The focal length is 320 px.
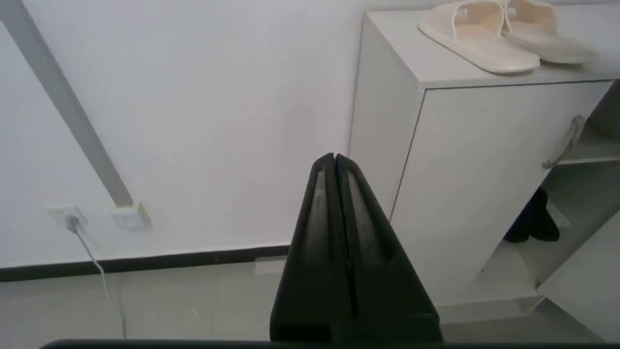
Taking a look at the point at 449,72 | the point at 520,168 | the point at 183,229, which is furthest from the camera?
the point at 183,229

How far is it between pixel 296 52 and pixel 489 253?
1.721ft

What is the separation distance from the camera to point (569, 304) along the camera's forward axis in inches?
28.04

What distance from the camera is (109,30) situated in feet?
1.661

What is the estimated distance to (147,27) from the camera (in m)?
0.510

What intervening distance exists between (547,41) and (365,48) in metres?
0.251

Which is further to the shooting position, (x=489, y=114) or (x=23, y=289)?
(x=23, y=289)

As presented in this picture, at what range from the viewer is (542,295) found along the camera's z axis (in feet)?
2.494

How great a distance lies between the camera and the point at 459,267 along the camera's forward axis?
62.3cm

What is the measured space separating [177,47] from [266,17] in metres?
0.160

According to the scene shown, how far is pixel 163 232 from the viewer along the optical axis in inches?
32.00

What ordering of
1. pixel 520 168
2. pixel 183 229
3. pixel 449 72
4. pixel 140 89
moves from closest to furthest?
pixel 449 72 < pixel 520 168 < pixel 140 89 < pixel 183 229

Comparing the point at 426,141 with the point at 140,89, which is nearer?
the point at 426,141

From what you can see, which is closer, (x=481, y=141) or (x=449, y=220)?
(x=481, y=141)

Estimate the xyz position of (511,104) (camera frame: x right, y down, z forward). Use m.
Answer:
(0.237, -0.084, 0.363)

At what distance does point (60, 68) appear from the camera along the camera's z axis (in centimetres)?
53.7

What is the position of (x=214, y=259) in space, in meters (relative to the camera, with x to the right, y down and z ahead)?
(-0.266, 0.235, 0.895)

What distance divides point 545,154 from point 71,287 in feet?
3.696

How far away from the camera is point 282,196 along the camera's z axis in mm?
779

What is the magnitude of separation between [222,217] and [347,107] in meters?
0.420

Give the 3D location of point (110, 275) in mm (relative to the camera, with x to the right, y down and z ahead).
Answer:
(-560, 282, 887)

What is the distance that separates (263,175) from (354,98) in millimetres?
269

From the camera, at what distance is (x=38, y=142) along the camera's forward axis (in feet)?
2.010
